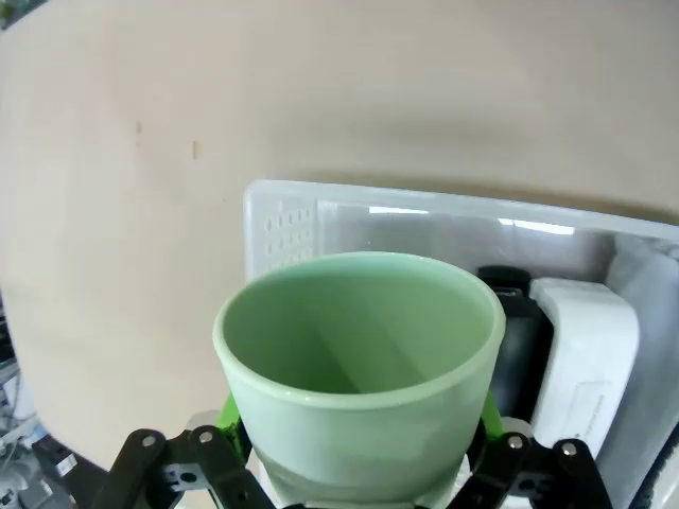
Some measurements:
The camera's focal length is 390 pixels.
Give me the range from the camera to the cup at pixel <361, 361>. A rough figure will do. Answer in a sentence. -> The picture puts the cup at pixel <361, 361> at a depth of 14 cm.
Along the viewing direction, how far away is point <526, 428>? A rough figure will do. Answer in a sentence. -> Measured from the camera, point <526, 428> is 10 cm away.
How far apart are point <92, 333> and the cup at pixel <361, 361> in real space, point to point? A rough figure will do. Answer in a sentence. -> The distance of point <92, 333> from the cup at pixel <361, 361> is about 37 cm.
How far from point <526, 428> is point <212, 300>? A rough figure will do. Answer in a sentence. -> The segment joining point <212, 300> and point <526, 428> has a length of 25 cm.
Is distance camera to point <212, 300> smaller than 70 cm? Return a boolean. -> True
Camera-to-point <92, 333> range? A rough figure will do. Answer in a sentence. -> From where the picture was taken, point <92, 333> is about 37 cm away.
